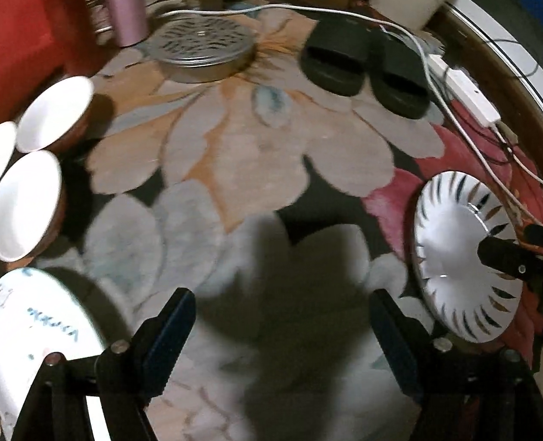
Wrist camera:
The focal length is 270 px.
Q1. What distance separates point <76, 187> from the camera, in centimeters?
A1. 22.3 cm

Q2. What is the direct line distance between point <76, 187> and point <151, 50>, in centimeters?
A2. 19.5 cm

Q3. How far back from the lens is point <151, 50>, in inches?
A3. 10.5 in

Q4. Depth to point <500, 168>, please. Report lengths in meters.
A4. 0.327 m

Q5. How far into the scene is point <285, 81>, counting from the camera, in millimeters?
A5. 310 mm

